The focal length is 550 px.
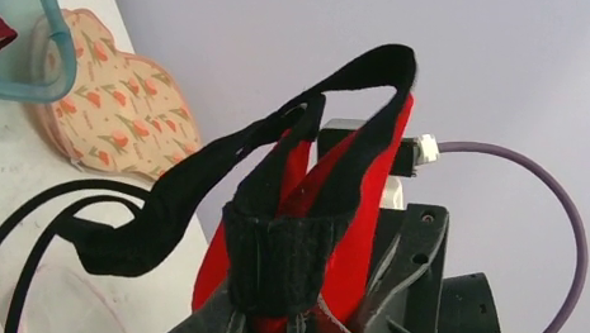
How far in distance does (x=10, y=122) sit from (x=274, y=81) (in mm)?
401

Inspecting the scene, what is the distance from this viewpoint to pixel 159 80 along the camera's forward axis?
2.596 ft

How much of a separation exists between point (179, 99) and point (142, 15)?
0.166 m

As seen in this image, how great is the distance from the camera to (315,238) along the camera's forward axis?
104 mm

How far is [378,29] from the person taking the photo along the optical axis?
80.2 cm

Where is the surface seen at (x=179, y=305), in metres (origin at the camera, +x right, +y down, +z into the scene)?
(-0.147, 0.177, 0.684)

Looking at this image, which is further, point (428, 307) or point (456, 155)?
point (456, 155)

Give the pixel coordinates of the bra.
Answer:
[355,222]

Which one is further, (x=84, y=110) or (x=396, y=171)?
(x=84, y=110)

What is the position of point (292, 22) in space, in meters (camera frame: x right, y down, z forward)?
(-0.004, -0.212, 0.832)

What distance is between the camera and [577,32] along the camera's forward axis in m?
0.741

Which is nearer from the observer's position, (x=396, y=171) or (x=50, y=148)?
(x=396, y=171)

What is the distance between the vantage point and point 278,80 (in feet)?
2.754

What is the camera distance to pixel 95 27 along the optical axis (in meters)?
0.669

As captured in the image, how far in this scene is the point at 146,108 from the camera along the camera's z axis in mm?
745

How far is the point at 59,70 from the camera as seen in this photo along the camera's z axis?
1.682 ft

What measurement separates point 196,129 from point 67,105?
26.7 centimetres

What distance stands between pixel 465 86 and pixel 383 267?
579 millimetres
